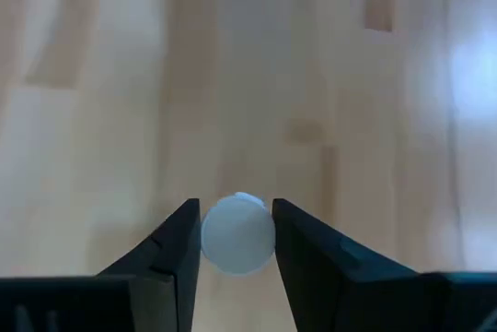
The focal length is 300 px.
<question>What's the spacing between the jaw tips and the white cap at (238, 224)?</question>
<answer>About 1.0 centimetres from the white cap at (238, 224).</answer>
